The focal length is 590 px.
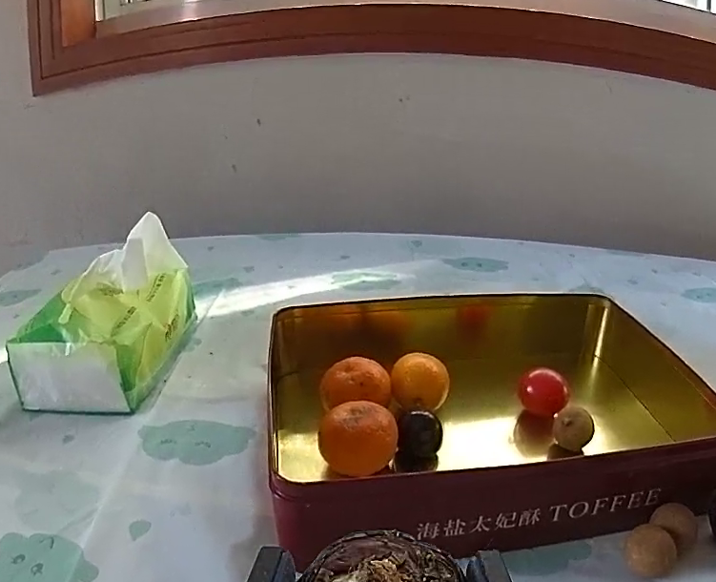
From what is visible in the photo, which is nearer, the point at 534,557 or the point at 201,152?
the point at 534,557

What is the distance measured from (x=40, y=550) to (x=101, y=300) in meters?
0.178

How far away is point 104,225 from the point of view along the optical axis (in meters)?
0.863

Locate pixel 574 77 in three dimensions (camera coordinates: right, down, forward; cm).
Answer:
(27.2, -28.8, 69.4)

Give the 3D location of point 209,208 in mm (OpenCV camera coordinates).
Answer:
(-214, -125, 832)

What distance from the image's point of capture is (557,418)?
12.13 inches

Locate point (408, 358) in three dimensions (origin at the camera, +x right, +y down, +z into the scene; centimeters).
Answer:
(3.0, 4.0, 34.5)

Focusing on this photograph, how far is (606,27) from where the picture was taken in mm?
654

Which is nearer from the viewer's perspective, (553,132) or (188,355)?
(188,355)

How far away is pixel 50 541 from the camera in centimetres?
24.6

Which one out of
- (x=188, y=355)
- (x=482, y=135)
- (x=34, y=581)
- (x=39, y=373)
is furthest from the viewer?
(x=482, y=135)

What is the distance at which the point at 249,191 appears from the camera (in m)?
0.816

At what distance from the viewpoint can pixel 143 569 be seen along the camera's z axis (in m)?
0.232

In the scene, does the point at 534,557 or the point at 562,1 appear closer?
the point at 534,557

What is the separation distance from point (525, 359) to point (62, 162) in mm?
769

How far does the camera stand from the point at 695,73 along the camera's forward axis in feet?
2.139

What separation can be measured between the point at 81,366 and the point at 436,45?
1.888 ft

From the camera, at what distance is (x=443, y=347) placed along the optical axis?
0.402m

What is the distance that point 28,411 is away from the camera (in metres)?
0.358

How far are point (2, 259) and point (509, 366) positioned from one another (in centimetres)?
90.7

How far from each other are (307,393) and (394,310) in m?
0.079

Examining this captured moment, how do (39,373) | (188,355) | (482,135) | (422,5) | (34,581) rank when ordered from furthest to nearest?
(482,135) > (422,5) > (188,355) > (39,373) > (34,581)

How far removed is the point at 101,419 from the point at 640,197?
2.306 ft
